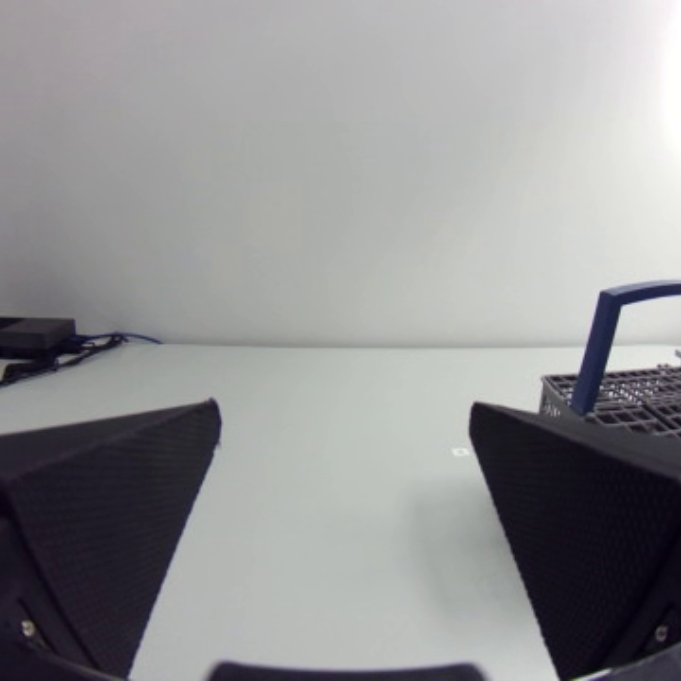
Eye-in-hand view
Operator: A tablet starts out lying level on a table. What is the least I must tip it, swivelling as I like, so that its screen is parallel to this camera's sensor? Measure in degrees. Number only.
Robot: 73
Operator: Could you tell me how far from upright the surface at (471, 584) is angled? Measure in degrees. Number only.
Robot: 90
